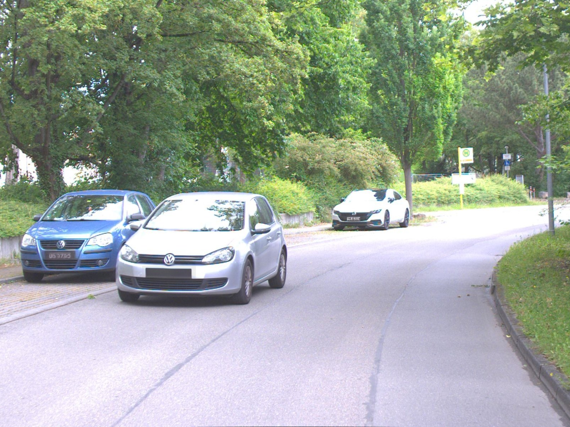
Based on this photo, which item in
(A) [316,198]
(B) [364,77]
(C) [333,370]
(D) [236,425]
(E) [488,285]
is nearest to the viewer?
(D) [236,425]

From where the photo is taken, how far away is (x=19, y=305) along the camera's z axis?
15610mm

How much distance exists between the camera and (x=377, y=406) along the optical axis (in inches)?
353

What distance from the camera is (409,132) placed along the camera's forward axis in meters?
47.1

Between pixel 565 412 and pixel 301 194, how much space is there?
34.9 metres

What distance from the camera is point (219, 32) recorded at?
29068 mm

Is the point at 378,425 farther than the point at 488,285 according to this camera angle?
No

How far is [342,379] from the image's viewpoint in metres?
10.0

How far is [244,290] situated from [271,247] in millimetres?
1178

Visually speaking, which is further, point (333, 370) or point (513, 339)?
point (513, 339)

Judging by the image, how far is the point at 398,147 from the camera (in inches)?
1923

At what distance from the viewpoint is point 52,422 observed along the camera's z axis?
818cm

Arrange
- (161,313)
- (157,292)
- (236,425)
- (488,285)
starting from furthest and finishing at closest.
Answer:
1. (488,285)
2. (157,292)
3. (161,313)
4. (236,425)

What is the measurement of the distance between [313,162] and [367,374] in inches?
1510

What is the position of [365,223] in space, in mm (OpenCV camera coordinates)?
(2696, 350, 41059)

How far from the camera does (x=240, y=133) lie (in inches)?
1664

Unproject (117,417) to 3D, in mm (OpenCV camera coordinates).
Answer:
(-1126, 1365, 8214)

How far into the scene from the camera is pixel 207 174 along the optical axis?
42.6m

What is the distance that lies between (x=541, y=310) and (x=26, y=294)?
7.48 m

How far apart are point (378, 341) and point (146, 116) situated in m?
19.4

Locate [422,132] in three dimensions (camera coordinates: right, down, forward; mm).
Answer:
(5441, -3207, 48389)

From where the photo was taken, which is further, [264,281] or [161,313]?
[264,281]

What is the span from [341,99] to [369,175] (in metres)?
14.4
